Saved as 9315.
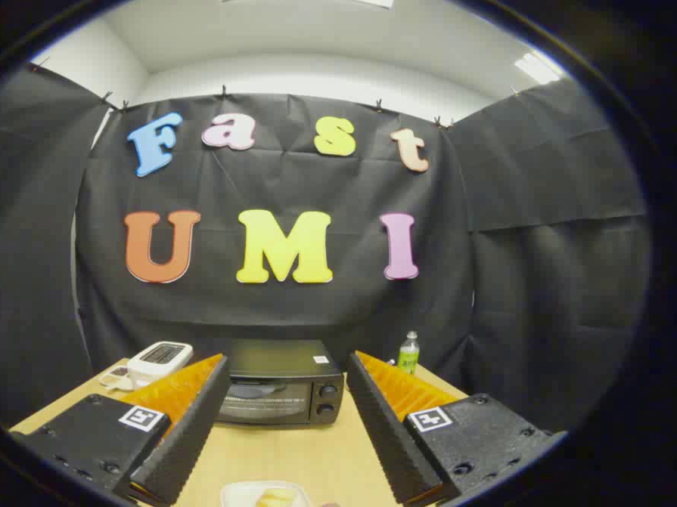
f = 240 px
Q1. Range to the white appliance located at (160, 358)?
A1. 42.0 centimetres

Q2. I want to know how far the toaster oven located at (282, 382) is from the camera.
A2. 40.0 centimetres

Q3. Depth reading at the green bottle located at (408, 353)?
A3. 64.0 centimetres

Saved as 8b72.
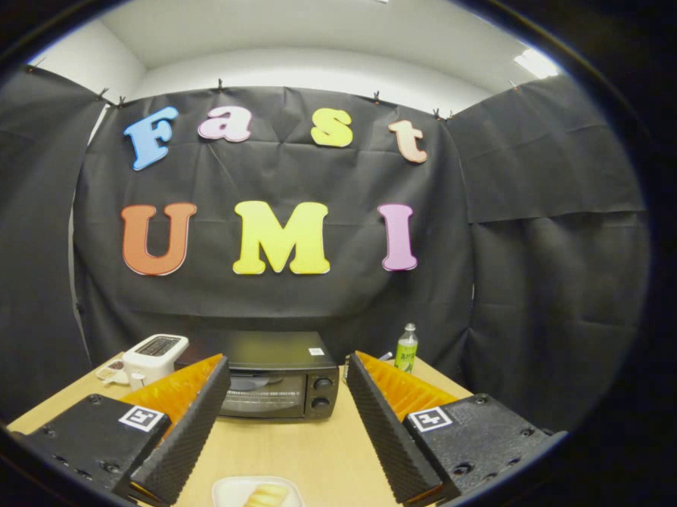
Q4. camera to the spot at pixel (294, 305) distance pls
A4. 83.1 centimetres

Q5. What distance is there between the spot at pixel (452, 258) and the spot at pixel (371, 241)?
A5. 42.0 centimetres

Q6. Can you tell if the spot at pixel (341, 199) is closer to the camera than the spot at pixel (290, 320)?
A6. Nope

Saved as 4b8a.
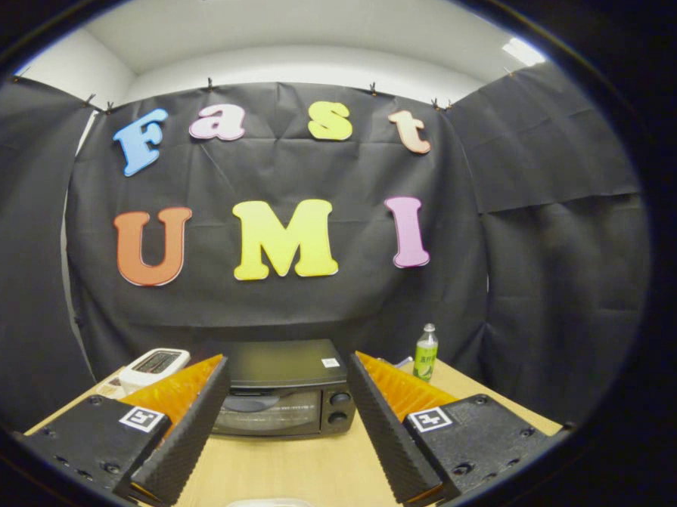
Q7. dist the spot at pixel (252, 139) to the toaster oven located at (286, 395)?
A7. 95.8 centimetres

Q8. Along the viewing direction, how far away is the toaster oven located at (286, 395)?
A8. 33.9 centimetres

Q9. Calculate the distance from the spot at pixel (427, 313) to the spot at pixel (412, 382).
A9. 88.5 centimetres

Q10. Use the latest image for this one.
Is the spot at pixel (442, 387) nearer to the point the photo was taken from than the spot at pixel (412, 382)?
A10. Nope

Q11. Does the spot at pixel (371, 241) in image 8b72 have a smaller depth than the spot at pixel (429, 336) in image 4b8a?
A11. Nope

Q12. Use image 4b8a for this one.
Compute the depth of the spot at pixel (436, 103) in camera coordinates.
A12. 113.4 centimetres

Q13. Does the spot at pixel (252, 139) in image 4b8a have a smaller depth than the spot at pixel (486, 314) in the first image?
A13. Yep

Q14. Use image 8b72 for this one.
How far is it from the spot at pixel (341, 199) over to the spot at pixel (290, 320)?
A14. 57.2 centimetres

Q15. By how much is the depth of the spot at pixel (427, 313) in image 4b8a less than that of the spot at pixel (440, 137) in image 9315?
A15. 30.0 centimetres

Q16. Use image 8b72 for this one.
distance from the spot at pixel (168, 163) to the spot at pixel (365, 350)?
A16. 117.7 centimetres

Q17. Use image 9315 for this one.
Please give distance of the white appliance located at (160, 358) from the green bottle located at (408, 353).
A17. 67.7 centimetres

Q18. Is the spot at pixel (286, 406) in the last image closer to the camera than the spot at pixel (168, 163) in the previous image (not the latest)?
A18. Yep

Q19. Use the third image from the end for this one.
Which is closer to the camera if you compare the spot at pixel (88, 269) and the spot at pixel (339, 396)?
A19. The spot at pixel (339, 396)

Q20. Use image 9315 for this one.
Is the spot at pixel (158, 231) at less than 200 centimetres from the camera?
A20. Yep

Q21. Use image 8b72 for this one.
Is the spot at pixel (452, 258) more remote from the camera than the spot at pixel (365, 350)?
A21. Yep

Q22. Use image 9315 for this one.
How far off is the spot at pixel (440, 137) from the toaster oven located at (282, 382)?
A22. 153.4 centimetres

